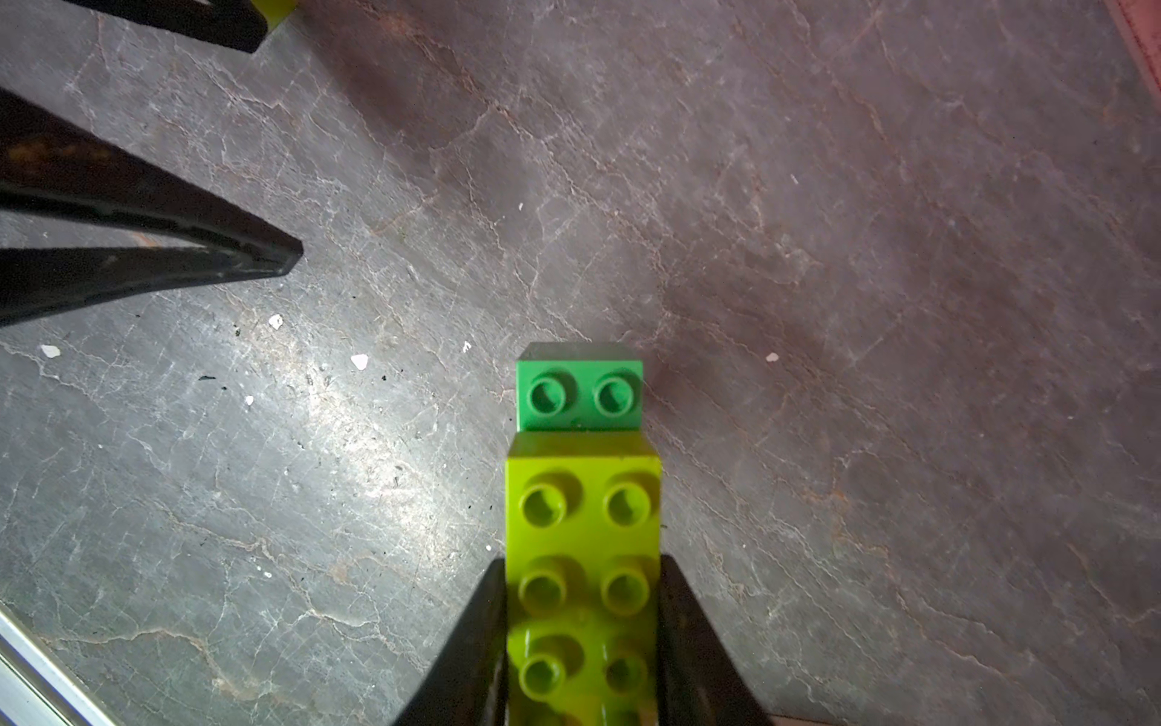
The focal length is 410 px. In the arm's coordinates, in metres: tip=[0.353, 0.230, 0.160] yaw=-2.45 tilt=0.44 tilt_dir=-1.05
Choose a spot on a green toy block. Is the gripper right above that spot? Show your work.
Green toy block: pixel (582, 480)
Going straight down, the gripper lands at: (576, 587)
Error right in the image ≈ -0.001 m
Error up in the image ≈ 0.028 m
Image right, in the arm's axes = (cos(yaw), sin(yaw)) = (cos(-2.45), sin(-2.45)) = (-0.770, -0.638)
Image up, in the arm's axes = (-sin(yaw), cos(yaw)) = (0.638, -0.770)
Move = error right · image right + error up · image up = -0.001 · (-0.770, -0.638) + 0.028 · (0.638, -0.770) = (0.019, -0.021) m
Goal = tip + move = (0.353, 0.230) + (0.019, -0.021) = (0.372, 0.209) m
Length of the move = √(0.019² + (-0.021)²) = 0.028 m
Lined up (within 0.02 m)? 0.028 ≥ 0.02, so no
